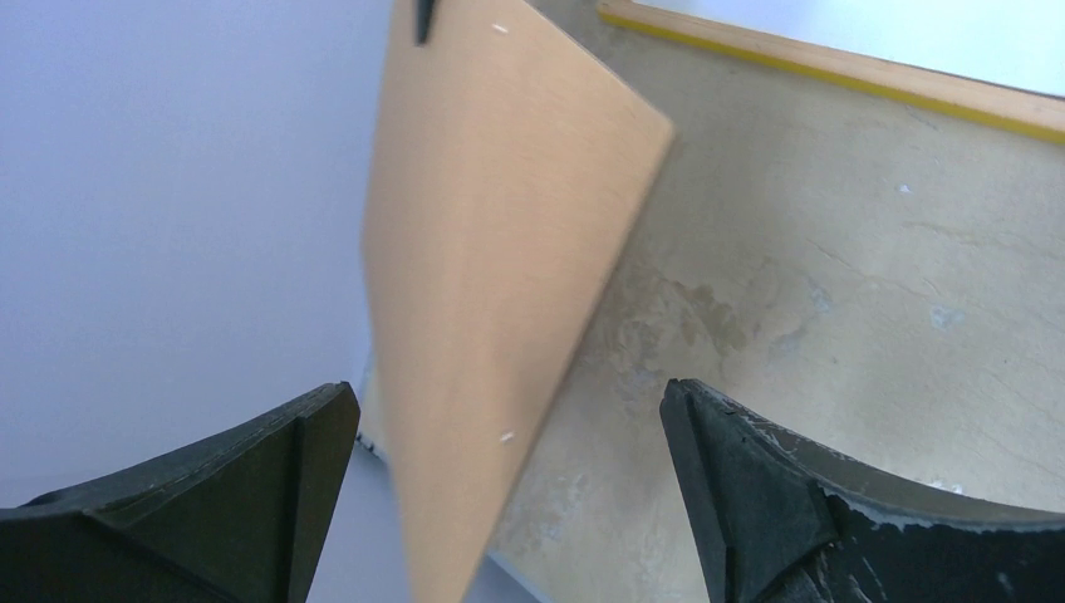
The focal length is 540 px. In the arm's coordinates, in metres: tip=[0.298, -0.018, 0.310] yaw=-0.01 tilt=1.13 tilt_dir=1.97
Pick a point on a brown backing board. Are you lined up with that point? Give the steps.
Brown backing board: at (1022, 112)
Going straight down, the gripper lands at: (803, 392)
Gap right in the picture: about 0.129 m
Gap up in the picture: about 0.157 m
Picture right, in the arm's axes = (cos(yaw), sin(yaw)) = (cos(-0.01), sin(-0.01)) = (1.000, -0.010)
Picture up, in the arm's axes = (-sin(yaw), cos(yaw)) = (0.010, 1.000)
Move = gap right * picture right + gap up * picture up = 0.129 * (1.000, -0.010) + 0.157 * (0.010, 1.000) = (0.131, 0.156) m
Target = tip + move = (0.298, -0.018) + (0.131, 0.156) = (0.429, 0.138) m
Distance to move = sqrt(0.131^2 + 0.156^2) = 0.204 m
Lined up (within 0.02 m)? 0.204 >= 0.02, so no
